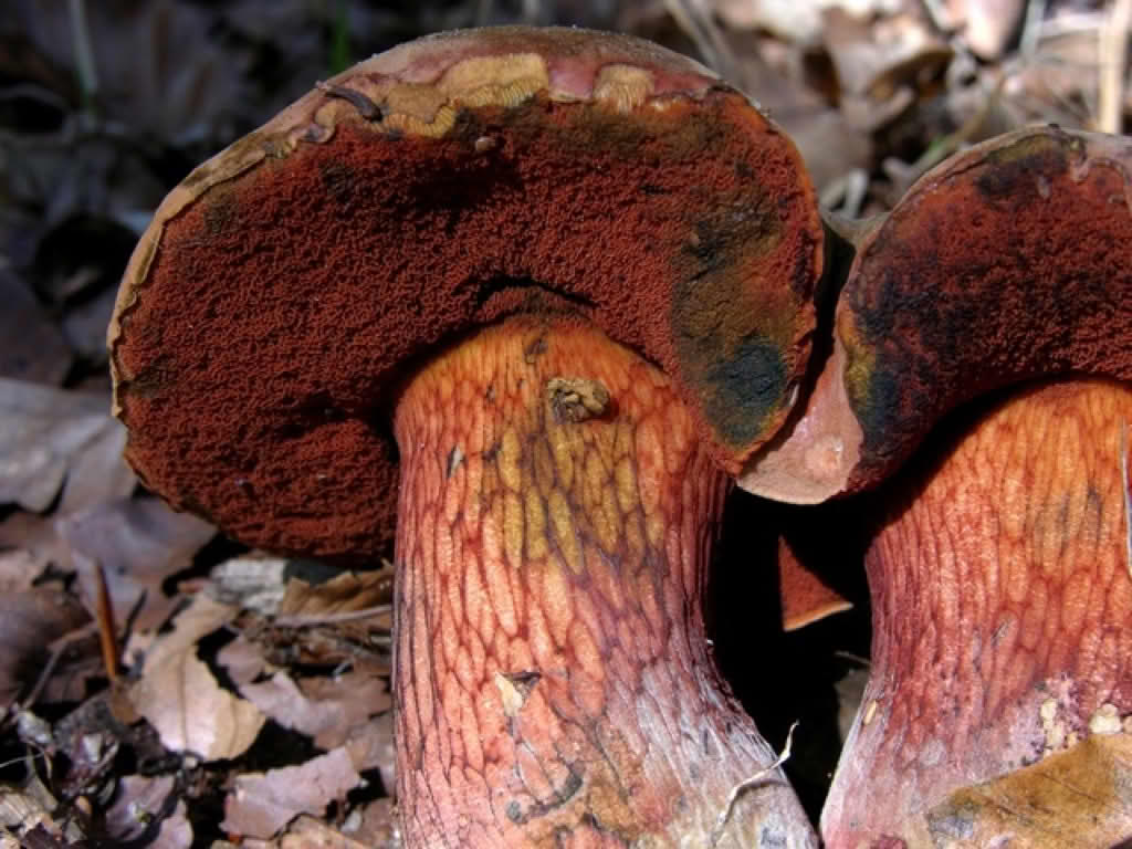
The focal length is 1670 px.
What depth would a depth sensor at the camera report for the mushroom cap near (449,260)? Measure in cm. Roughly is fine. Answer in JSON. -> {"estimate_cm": 26}
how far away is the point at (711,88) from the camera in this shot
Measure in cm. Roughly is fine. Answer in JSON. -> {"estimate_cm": 23}
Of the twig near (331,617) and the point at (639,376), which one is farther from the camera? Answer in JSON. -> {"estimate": "twig near (331,617)"}
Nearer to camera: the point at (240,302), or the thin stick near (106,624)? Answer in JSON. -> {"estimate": "point at (240,302)"}
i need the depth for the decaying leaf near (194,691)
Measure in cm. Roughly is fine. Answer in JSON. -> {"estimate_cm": 31}
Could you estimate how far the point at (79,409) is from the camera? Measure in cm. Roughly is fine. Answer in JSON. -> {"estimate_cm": 37}
